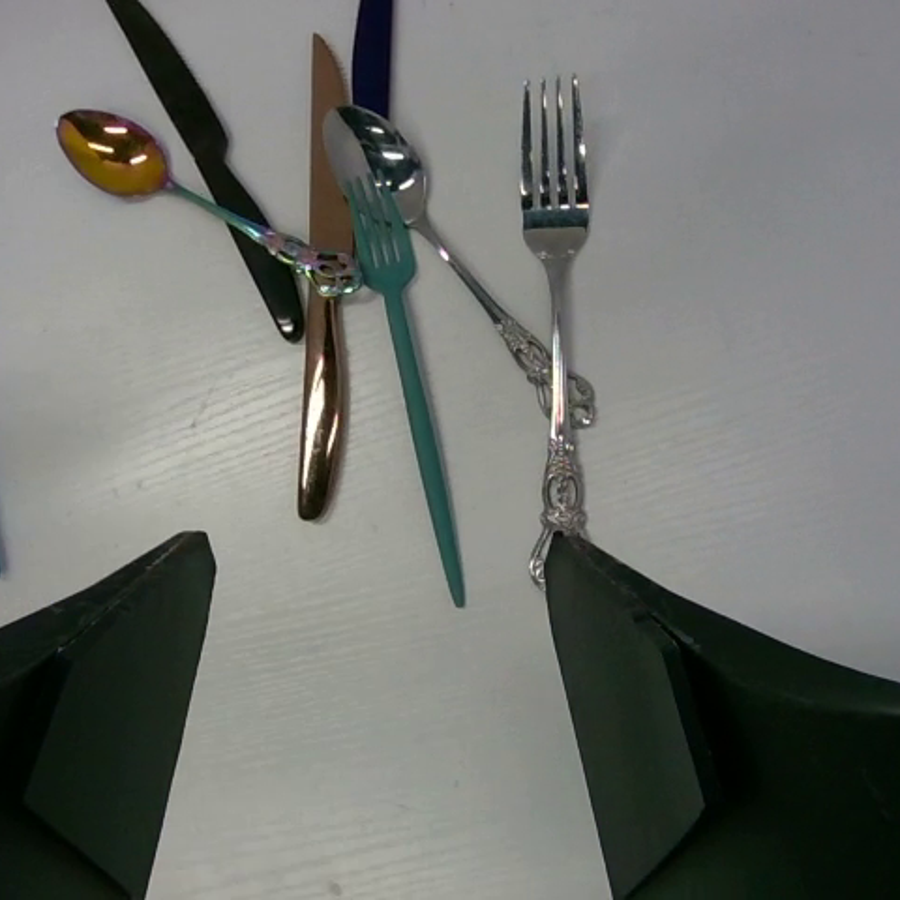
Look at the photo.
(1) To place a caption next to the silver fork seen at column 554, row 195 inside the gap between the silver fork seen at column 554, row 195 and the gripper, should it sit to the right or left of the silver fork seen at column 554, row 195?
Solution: Left.
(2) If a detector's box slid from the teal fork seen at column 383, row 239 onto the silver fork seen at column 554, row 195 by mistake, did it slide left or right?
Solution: Right.
